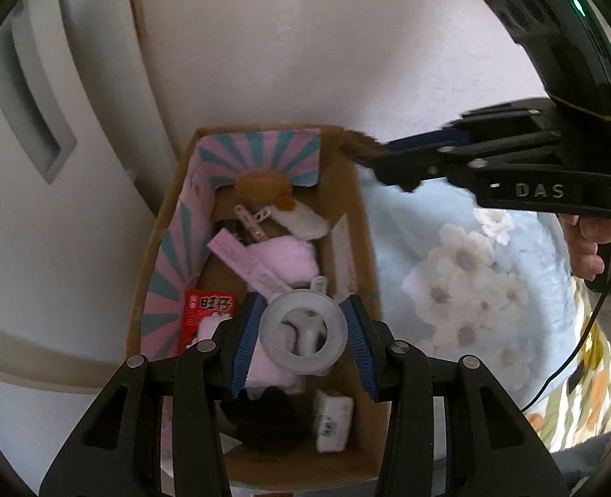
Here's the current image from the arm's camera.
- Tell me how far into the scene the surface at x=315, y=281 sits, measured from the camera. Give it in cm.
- It's about 24.4 centimeters away.
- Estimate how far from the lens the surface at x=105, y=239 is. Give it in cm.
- About 20.5 centimeters from the camera.
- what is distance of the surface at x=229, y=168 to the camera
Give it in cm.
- Depth: 29.1 centimeters.
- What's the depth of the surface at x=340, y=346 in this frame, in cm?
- It's 11.8 centimeters away.
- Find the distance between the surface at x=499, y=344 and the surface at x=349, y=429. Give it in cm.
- Estimated: 22.9 centimeters.
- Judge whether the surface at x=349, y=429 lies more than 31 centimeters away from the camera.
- no
